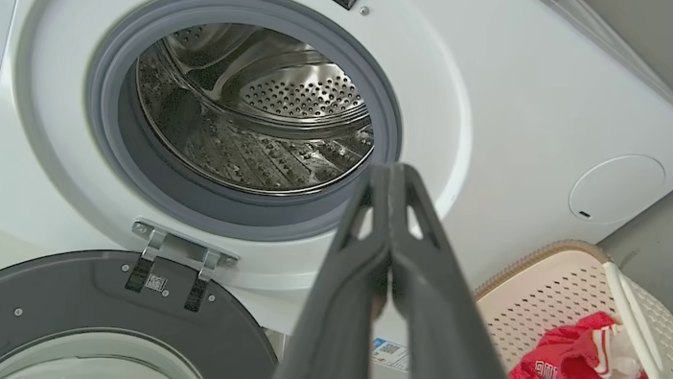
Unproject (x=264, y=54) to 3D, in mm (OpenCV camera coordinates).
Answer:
(-134, -248, 867)

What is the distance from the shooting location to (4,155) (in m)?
0.56

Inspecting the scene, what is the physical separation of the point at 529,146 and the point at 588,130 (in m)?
0.06

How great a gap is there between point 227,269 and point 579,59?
1.701 ft

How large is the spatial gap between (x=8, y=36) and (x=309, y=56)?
0.48 m

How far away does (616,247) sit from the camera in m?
0.61

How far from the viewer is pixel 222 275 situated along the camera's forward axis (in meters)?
0.69

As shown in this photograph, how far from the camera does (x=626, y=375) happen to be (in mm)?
458

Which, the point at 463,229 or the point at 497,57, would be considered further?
the point at 463,229

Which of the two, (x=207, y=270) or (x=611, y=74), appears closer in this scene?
(x=611, y=74)

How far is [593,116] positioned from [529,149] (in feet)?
0.24

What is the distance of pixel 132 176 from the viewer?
58.9cm

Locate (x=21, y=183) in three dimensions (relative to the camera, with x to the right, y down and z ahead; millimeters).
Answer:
(-368, -8, 585)

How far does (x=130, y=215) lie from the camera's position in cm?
63.7

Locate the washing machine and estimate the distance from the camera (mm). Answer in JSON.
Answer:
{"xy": [538, 99], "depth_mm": 454}

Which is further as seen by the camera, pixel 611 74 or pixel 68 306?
pixel 68 306

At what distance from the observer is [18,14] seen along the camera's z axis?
0.44 m

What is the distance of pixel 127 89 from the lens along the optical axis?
21.42 inches
